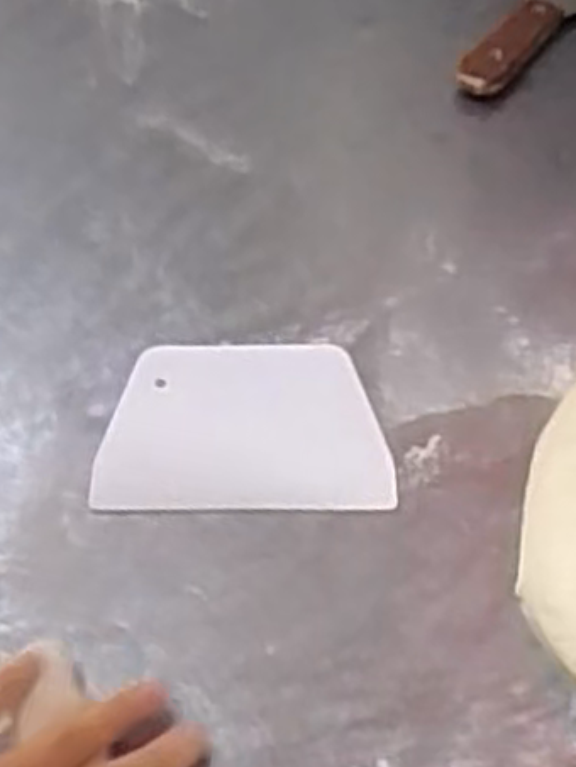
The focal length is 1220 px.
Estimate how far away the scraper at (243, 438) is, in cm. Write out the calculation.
Endpoints: (90, 469), (396, 469)
Actual size ≈ 15.7 cm
Size in pixels = 396 − 90 = 306 px
Depth = focal length × actual size / size in pixels = 1220 × 15.7 / 306 = 62.6 cm
